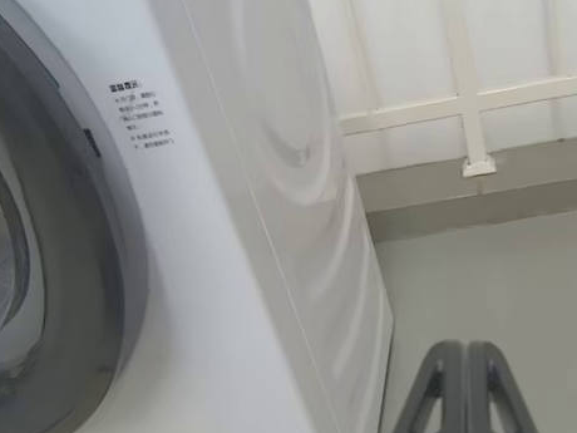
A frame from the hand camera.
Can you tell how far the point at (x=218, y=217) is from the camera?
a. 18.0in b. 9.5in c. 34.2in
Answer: a
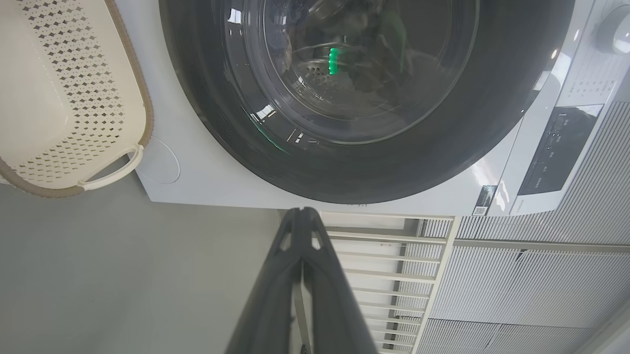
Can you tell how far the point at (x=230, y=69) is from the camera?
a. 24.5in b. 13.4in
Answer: b
